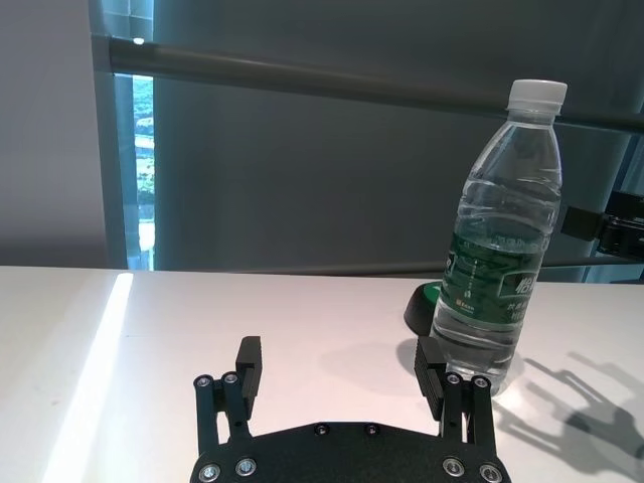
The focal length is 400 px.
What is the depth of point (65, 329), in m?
0.323
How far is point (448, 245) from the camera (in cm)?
109.0
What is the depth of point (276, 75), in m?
0.604
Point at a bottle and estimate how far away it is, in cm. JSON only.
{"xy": [508, 206], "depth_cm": 25.2}
